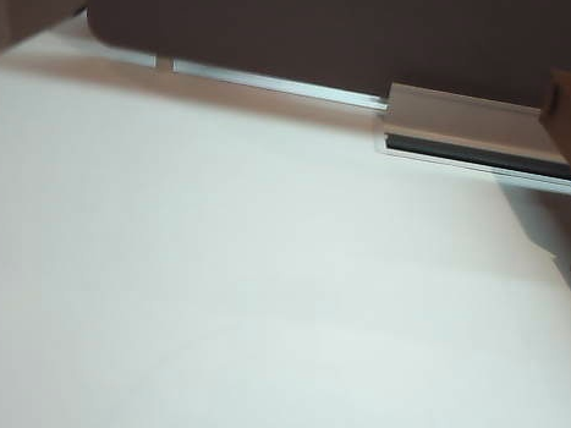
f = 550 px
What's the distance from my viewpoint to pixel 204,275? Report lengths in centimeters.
Around 43.0 centimeters
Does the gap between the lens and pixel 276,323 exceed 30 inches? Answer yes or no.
No
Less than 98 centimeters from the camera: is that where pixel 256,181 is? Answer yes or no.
Yes
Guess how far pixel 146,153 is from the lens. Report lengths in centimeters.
Around 58.9 centimeters
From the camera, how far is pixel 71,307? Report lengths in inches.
Around 15.1 inches
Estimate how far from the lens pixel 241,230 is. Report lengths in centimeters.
Around 49.0 centimeters
